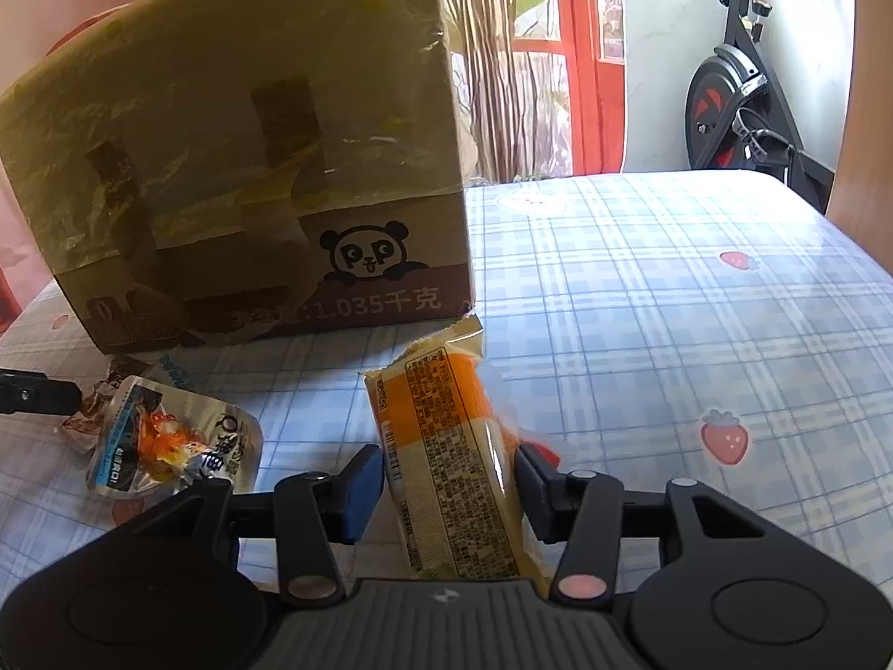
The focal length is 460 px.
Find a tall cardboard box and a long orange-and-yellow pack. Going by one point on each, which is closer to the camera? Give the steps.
Tall cardboard box: pixel (234, 177), depth ≈ 20.6 cm
Long orange-and-yellow pack: pixel (450, 456), depth ≈ 12.1 cm
Comparison: 12.1 < 20.6
Closer: long orange-and-yellow pack
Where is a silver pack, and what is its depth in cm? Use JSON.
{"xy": [172, 443], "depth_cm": 19.1}
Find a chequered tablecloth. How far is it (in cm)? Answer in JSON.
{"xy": [697, 300], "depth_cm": 25.3}
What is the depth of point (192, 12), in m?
0.148
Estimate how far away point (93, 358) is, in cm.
29.9
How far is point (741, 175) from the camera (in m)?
0.399
